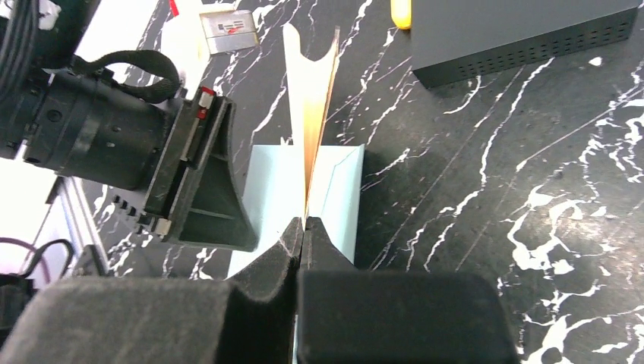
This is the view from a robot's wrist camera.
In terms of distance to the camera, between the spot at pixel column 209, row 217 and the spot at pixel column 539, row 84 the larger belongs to the spot at pixel column 209, row 217.
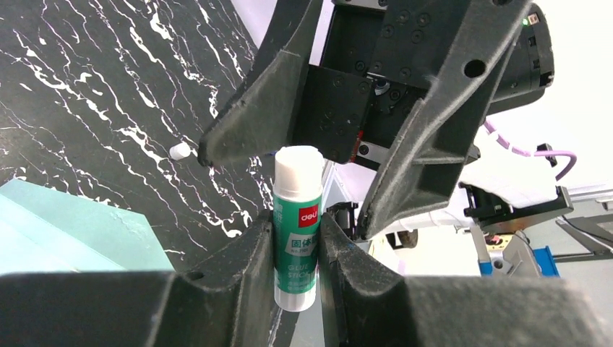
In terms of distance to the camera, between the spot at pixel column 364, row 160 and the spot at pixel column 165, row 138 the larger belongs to the spot at pixel column 165, row 138.
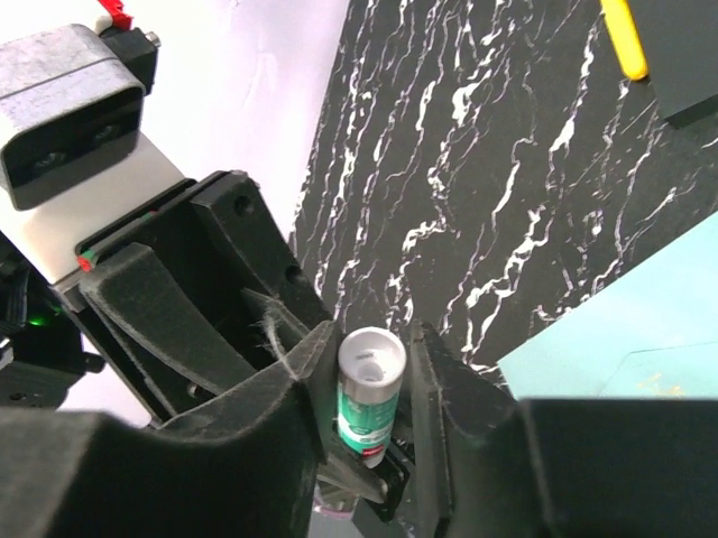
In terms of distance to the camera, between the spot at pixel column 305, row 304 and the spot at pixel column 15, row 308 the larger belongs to the spot at pixel column 15, row 308.
